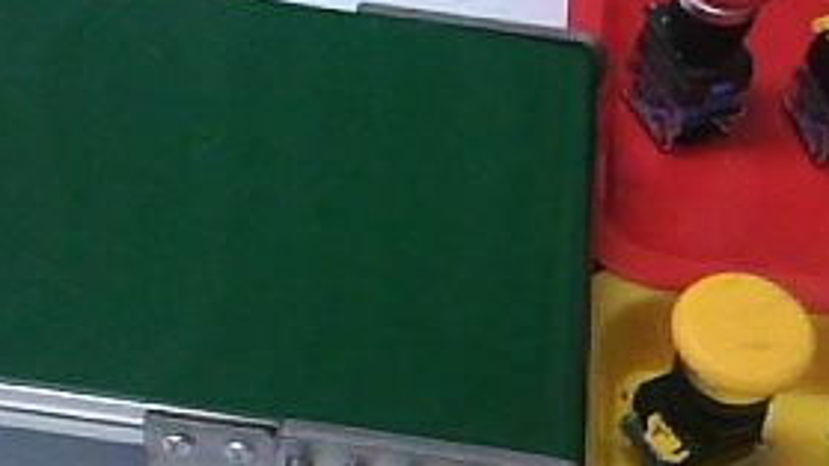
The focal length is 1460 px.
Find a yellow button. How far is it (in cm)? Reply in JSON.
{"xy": [744, 330], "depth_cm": 38.3}
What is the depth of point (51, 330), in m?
0.371
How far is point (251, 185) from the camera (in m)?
0.407
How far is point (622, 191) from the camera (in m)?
0.503
